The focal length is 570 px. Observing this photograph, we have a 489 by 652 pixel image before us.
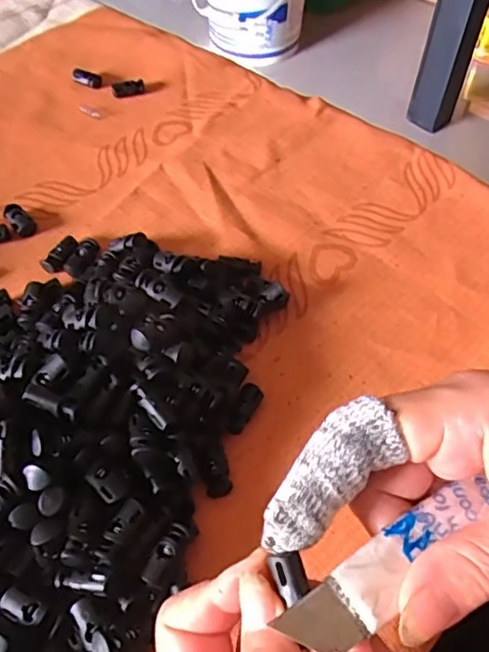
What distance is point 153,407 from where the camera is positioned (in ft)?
0.86

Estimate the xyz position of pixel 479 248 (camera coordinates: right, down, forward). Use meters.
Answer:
(0.154, -0.051, 0.383)

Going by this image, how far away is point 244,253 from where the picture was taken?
0.37m

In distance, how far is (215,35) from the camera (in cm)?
139.5

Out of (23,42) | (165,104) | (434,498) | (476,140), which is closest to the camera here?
(434,498)

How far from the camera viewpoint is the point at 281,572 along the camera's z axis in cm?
16.9

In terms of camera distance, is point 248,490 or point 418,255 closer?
point 248,490

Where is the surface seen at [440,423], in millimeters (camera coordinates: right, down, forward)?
(58, 29, 172)

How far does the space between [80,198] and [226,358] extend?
187mm

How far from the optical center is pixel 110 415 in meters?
0.27

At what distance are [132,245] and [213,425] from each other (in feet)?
0.44

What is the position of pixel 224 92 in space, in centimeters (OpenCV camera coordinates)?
(-1.7, -19.5, 48.6)

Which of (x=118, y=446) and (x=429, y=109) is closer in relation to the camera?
(x=118, y=446)

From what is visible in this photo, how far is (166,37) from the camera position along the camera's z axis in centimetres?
53.3

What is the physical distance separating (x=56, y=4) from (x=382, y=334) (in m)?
0.48

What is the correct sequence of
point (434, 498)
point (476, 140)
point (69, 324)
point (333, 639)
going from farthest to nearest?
point (476, 140)
point (69, 324)
point (434, 498)
point (333, 639)

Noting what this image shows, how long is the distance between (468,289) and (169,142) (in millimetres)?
245

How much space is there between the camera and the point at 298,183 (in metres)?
0.42

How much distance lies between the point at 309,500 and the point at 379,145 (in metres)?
0.34

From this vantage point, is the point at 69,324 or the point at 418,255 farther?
the point at 418,255

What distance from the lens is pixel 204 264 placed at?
0.34 m

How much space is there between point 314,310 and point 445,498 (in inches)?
6.88

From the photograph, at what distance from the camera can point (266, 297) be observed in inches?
13.23
